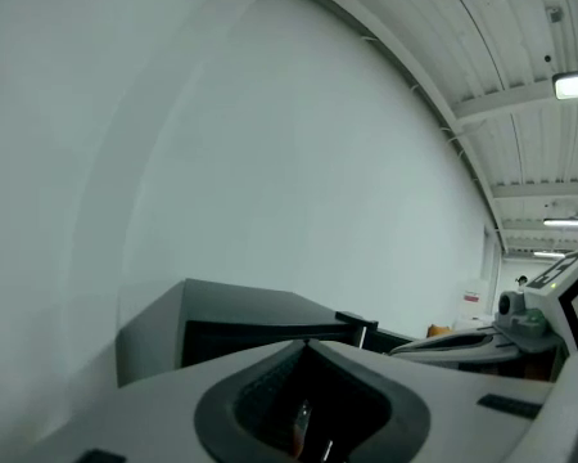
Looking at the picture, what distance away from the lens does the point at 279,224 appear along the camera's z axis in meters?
0.698

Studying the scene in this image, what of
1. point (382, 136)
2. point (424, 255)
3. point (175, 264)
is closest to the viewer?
point (175, 264)

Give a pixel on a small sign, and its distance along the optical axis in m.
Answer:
(472, 297), 1.572 m

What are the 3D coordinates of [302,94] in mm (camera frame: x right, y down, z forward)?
(51, -595, 755)

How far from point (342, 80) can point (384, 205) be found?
0.712 meters

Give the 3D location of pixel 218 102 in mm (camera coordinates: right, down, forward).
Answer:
(-243, -446, 594)

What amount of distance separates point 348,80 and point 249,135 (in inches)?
28.12

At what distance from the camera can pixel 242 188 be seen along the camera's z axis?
2.083ft

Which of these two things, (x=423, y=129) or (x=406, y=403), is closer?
(x=406, y=403)

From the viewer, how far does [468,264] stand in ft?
6.227

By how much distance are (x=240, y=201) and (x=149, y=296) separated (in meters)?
0.407

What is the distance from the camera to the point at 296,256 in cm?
72.7

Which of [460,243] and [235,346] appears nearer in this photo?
[235,346]

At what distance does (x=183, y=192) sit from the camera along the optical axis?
54.7 centimetres

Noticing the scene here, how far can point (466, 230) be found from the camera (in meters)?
1.831

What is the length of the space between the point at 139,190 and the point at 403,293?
140.7cm

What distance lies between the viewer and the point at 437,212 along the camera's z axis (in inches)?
53.46

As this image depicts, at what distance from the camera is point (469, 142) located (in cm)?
150.8
